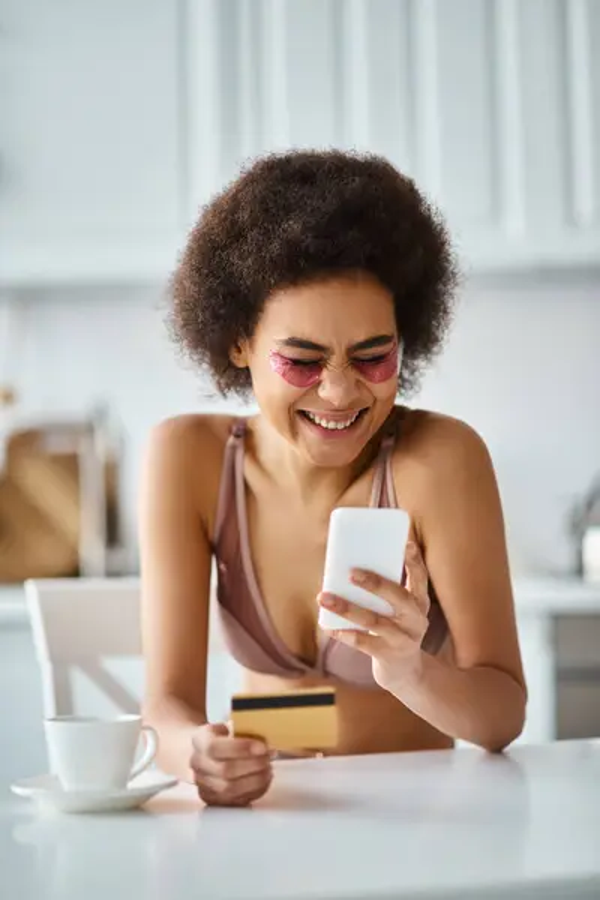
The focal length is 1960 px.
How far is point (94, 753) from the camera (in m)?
1.777
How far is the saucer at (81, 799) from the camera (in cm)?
175.2
